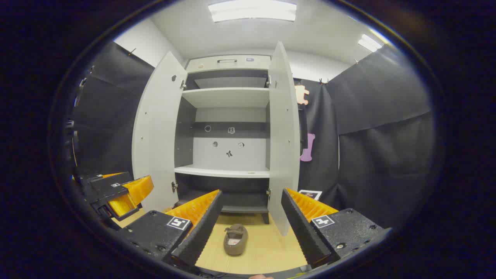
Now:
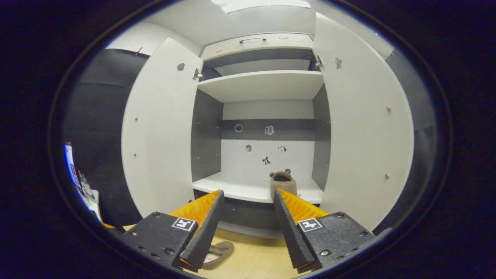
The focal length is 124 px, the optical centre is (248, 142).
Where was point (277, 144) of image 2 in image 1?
[237, 141]
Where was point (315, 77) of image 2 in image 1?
[265, 92]
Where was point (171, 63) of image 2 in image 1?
[168, 75]
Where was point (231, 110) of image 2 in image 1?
[203, 114]
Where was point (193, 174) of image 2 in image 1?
[175, 163]
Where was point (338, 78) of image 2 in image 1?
[276, 94]
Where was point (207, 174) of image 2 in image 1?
[184, 164]
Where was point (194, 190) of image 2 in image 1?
[175, 173]
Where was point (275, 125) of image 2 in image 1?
[236, 126]
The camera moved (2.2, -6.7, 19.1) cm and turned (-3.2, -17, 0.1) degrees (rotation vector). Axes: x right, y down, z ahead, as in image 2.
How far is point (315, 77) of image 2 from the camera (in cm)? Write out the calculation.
Same point in image 1: (265, 92)
Lens distortion: too large to triangulate
Depth by eye ≈ 32.3 cm
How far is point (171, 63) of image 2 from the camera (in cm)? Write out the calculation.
Same point in image 1: (168, 75)
Lens distortion: too large to triangulate
Depth by eye ≈ 26.4 cm
